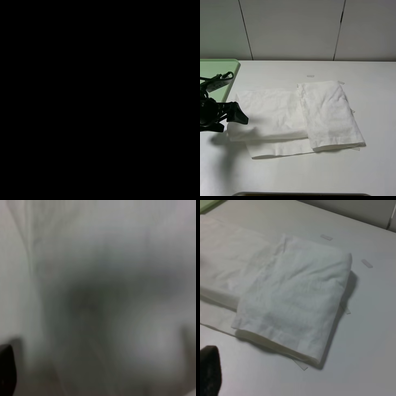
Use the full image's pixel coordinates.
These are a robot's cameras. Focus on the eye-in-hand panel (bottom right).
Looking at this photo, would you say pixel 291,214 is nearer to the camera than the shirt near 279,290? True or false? false
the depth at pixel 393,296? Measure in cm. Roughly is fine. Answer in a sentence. Relative to the camera, pixel 393,296 sits at a depth of 47 centimetres.
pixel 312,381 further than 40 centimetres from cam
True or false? false
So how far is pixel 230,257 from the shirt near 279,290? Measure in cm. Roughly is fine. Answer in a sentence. In the real scene, pixel 230,257 and the shirt near 279,290 are separated by 14 centimetres, point to point.
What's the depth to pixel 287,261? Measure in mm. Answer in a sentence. The z-distance from the camera to pixel 287,261 is 439 millimetres.
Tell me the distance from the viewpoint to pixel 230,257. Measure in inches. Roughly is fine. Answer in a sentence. The camera is separated from pixel 230,257 by 18 inches.
